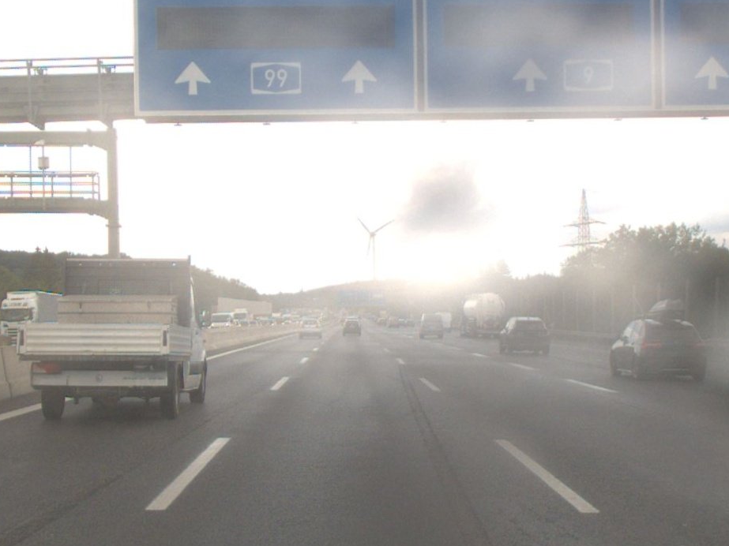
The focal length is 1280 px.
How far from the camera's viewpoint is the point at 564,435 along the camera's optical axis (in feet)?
55.7

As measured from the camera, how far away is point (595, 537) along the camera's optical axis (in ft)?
29.3

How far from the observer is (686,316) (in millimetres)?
32973

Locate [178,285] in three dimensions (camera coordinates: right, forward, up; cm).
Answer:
(-274, 1882, -17)

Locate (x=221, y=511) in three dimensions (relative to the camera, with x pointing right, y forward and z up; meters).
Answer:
(-1.14, 10.13, -1.81)

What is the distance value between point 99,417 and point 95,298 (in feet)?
8.58

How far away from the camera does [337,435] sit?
1692cm

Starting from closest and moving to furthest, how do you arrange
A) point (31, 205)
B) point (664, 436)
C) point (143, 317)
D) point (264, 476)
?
point (264, 476)
point (664, 436)
point (143, 317)
point (31, 205)

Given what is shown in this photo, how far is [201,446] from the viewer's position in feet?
49.9

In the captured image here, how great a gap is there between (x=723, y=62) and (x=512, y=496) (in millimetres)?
18410

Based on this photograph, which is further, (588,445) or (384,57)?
(384,57)

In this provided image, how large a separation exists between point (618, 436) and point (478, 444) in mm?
2242

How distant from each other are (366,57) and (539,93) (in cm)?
372

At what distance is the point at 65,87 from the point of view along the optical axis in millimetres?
28537

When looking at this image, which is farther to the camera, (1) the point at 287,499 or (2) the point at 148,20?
(2) the point at 148,20

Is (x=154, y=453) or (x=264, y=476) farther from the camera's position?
(x=154, y=453)

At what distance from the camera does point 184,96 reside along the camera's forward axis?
27034 mm

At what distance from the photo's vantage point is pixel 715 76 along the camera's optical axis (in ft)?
89.3

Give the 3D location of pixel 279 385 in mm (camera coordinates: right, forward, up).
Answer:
(-1959, 29289, -2467)

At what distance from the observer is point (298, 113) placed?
88.8 feet

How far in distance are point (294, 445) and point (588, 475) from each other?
170 inches

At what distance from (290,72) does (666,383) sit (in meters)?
11.8

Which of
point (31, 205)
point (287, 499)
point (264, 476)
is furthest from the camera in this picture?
point (31, 205)
